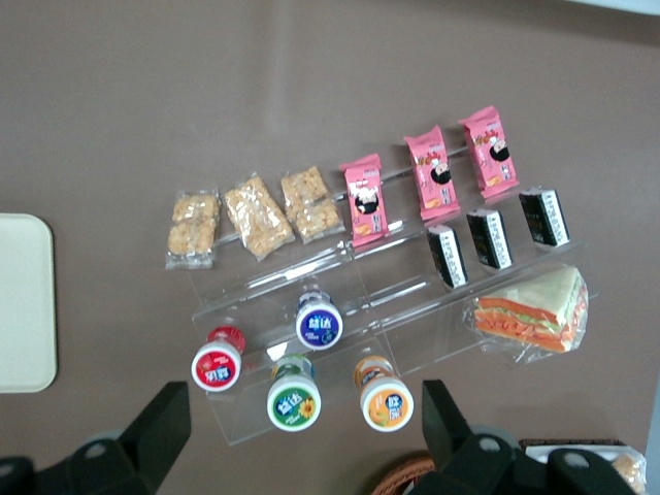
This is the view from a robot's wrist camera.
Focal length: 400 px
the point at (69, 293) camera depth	59cm
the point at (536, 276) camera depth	48cm
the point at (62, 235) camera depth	58cm
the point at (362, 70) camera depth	60cm
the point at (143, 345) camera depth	61cm
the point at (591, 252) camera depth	67cm
